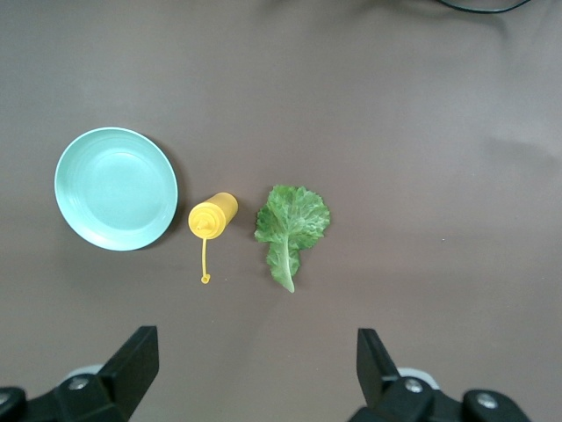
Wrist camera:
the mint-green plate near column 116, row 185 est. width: 198 mm
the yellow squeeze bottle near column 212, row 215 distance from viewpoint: 425 mm
